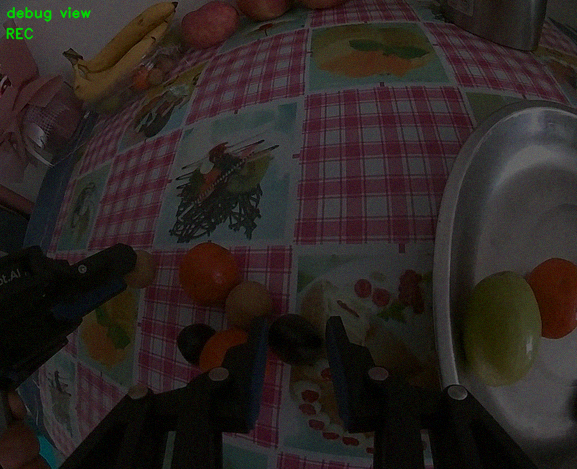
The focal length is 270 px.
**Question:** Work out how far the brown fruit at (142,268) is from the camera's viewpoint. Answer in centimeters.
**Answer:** 14.5

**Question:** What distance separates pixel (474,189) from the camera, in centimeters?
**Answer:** 10.8

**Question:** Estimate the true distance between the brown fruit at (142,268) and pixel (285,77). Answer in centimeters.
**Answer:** 19.2

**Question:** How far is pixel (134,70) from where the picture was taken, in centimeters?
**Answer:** 27.4

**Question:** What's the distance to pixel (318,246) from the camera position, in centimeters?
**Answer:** 15.0

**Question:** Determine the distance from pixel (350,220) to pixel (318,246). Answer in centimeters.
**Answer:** 2.4

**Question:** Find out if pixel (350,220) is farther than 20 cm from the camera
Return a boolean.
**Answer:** false

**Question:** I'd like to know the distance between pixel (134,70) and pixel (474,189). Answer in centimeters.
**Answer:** 40.7

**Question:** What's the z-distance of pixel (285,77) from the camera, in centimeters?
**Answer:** 20.8

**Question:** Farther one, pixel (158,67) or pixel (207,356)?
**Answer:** pixel (158,67)

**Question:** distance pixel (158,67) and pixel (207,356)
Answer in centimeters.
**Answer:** 37.4

